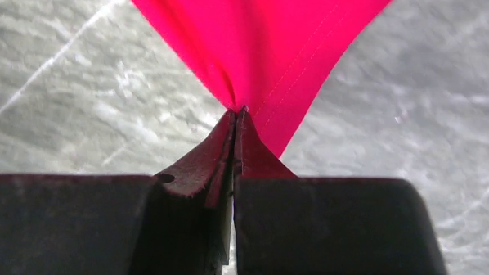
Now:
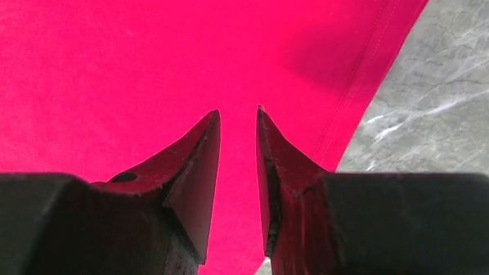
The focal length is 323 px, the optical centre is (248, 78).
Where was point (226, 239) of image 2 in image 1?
hidden
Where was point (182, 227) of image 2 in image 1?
on the gripper
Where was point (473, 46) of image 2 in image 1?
out of view
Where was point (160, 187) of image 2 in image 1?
on the gripper
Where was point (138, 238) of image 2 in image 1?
on the gripper
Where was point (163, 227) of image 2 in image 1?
on the gripper
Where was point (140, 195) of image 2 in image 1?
on the gripper
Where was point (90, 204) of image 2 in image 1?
on the gripper
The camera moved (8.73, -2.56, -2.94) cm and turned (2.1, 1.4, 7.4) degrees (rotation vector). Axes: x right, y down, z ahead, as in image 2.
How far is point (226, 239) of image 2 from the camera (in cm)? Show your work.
Match in image 1: hidden, so can't triangulate
Depth ≈ 28.7 cm
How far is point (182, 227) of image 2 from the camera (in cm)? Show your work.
Match in image 1: it moves with the camera, so can't triangulate
Depth ≈ 7.7 cm
